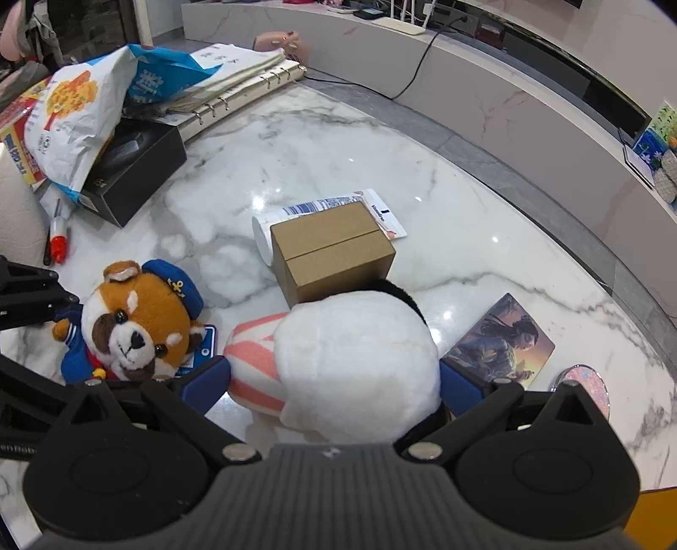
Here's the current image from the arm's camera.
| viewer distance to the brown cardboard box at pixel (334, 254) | 16.5 centimeters |
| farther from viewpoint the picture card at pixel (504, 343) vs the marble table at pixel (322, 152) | the marble table |
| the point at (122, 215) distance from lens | 22.8 centimeters |
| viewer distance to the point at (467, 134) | 99.8 centimeters |
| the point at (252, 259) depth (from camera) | 22.8 centimeters |
